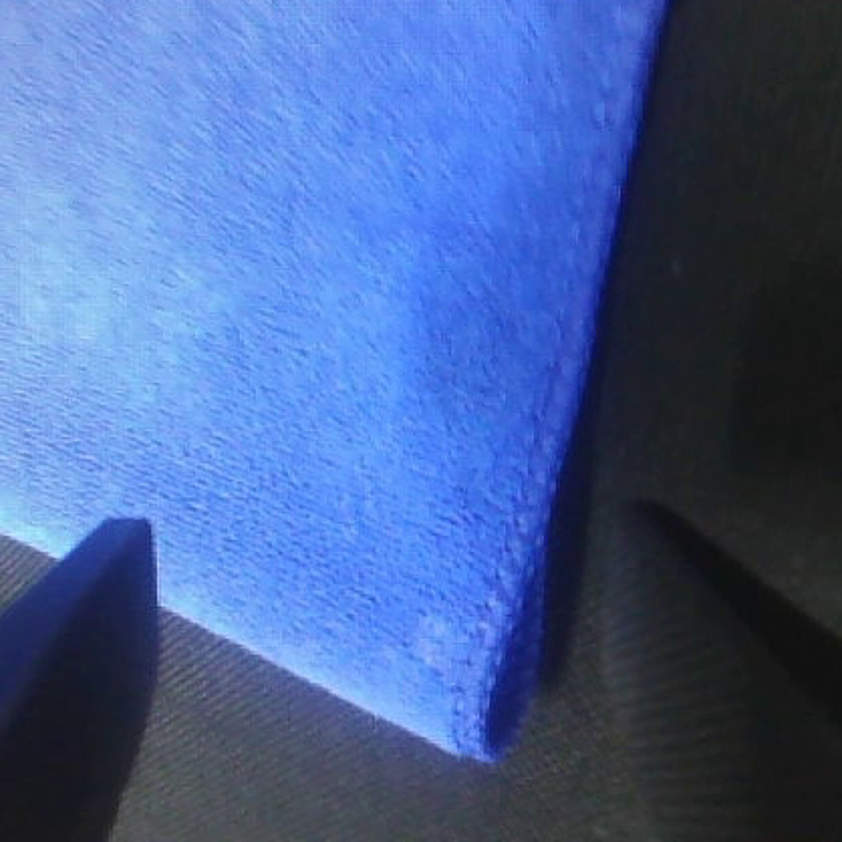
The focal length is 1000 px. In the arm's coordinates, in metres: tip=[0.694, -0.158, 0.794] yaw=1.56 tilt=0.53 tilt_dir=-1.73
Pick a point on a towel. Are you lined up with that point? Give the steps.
Towel: pixel (180, 202)
Where the gripper would land: (502, 460)
Offset right in the picture ≈ -0.061 m
Offset up in the picture ≈ 0.034 m
Picture right, in the arm's axes = (cos(yaw), sin(yaw)) = (cos(1.56), sin(1.56)) = (0.011, 1.000)
Picture up, in the arm's axes = (-sin(yaw), cos(yaw)) = (-1.000, 0.011)
Move = offset right * picture right + offset up * picture up = -0.061 * (0.011, 1.000) + 0.034 * (-1.000, 0.011) = (-0.035, -0.061) m
New position = tip + move = (0.694, -0.158) + (-0.035, -0.061) = (0.659, -0.219) m
Length of the move = sqrt((-0.035)^2 + (-0.061)^2) = 0.070 m
Lined up (within 0.02 m)? 0.070 >= 0.02, so no
